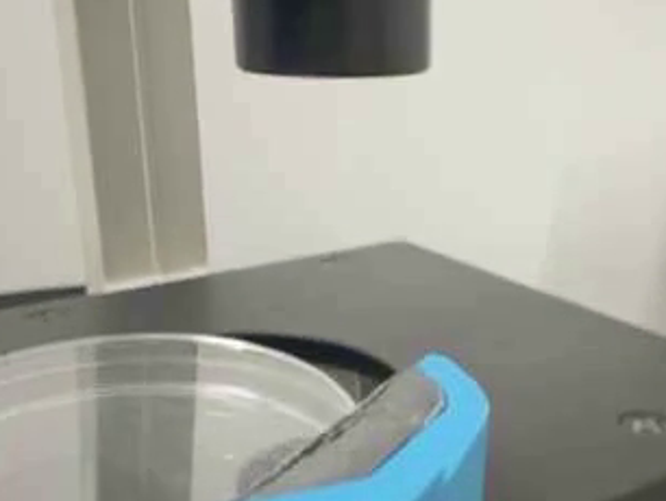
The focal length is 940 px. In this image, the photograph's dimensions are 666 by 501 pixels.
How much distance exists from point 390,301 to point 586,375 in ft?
0.273

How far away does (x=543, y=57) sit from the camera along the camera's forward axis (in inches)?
18.01

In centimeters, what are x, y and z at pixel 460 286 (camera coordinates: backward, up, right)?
(-32.5, -1.2, 4.4)

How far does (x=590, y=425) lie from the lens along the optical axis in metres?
0.220

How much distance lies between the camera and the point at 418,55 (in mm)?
227

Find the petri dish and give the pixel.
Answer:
[75,449]

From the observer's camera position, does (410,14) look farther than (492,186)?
No

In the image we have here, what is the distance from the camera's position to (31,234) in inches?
37.92

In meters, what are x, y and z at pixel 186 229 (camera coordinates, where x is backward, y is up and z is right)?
(-0.382, 0.008, -0.057)

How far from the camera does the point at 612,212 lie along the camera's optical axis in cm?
43.6

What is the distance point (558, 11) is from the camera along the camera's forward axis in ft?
1.460

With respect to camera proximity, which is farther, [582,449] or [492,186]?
[492,186]

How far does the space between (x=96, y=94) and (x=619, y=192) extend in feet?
0.760

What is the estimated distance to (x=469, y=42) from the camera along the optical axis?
0.497 meters

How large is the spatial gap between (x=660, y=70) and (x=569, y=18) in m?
0.058

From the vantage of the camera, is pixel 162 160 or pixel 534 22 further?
pixel 534 22

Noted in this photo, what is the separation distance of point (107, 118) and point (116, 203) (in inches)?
1.23

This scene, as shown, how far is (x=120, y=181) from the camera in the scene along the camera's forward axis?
364 mm
